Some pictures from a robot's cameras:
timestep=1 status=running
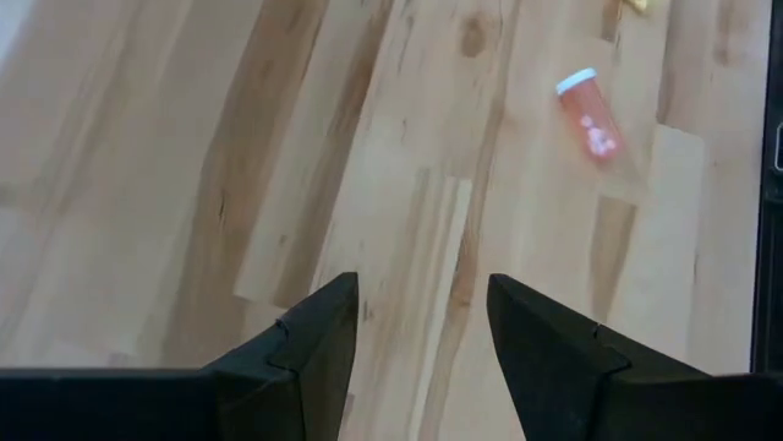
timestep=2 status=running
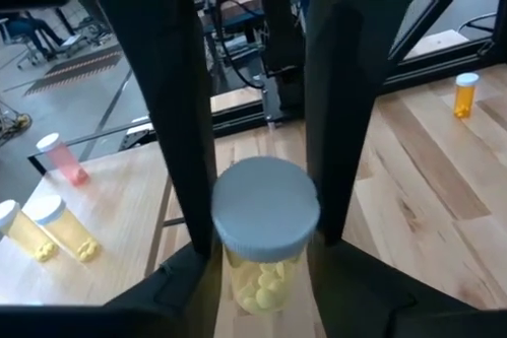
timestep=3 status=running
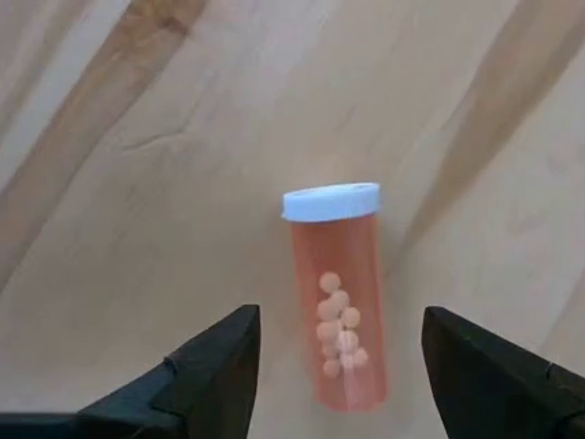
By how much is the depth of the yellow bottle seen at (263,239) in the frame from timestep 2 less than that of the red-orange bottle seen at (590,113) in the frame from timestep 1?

22.7 cm

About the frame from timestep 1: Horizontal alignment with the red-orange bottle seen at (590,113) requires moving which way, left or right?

right

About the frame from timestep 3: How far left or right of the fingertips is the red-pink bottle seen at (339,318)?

left: 0.2 cm

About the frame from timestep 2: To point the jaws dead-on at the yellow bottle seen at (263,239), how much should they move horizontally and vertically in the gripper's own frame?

left: 0.5 cm, up: 1.7 cm

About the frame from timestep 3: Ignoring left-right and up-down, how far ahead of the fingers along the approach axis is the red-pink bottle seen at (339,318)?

1.3 cm

